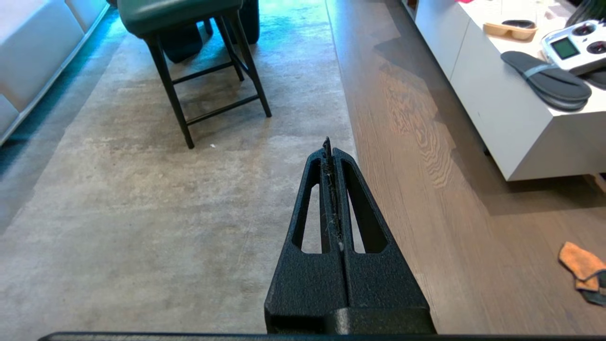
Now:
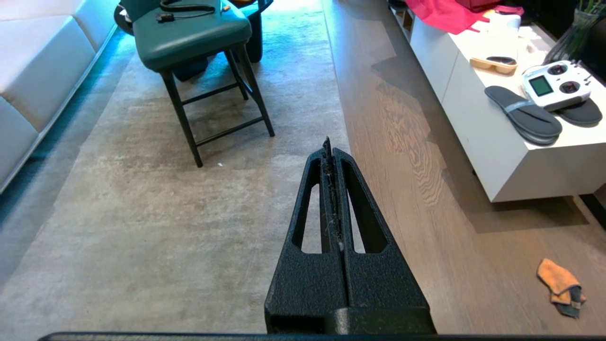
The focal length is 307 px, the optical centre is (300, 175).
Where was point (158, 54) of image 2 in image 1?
[141, 16]
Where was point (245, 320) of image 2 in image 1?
[236, 309]
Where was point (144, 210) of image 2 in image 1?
[130, 193]
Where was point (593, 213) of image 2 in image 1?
out of view
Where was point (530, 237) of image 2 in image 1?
[549, 219]
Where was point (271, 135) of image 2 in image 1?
[268, 116]
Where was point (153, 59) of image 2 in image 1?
[136, 22]
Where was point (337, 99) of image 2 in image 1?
[338, 79]
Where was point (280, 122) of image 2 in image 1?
[278, 103]
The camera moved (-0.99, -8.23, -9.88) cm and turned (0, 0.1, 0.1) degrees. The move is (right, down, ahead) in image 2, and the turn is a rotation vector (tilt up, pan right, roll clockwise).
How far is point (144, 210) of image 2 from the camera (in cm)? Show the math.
Same point in image 1: (130, 193)
Lens distortion: small
Without the rotation = (130, 193) rotated by (0, -0.1, -0.1) degrees = (129, 193)
Shift in y = 193 - 210 = -17 px
Pixels from centre = 193 - 175 = 18 px
Depth = (focal length * move down - pixels from centre * move ahead) / shift = (307 * (-8.23) - 18 * (-9.88)) / (-17) = (-2526.61 - (-177.84)) / (-17) = -2348.77 / (-17) = 138.2 cm
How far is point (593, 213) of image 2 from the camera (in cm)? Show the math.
Same point in image 1: out of view, so can't triangulate
Depth by eye: about 117.8 cm
